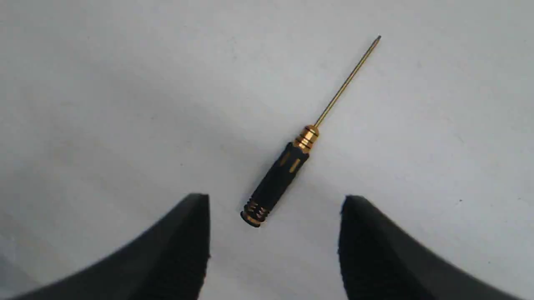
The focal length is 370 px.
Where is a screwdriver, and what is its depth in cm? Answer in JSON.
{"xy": [279, 179], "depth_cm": 27.3}
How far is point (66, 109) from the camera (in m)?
0.31
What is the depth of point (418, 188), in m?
0.27
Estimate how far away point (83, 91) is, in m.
0.30
